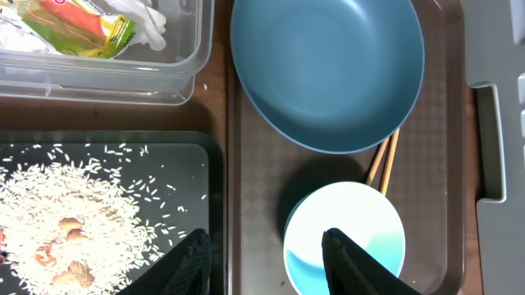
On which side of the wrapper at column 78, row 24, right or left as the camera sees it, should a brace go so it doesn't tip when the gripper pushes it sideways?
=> left
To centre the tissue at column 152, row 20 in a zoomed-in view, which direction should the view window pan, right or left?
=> left
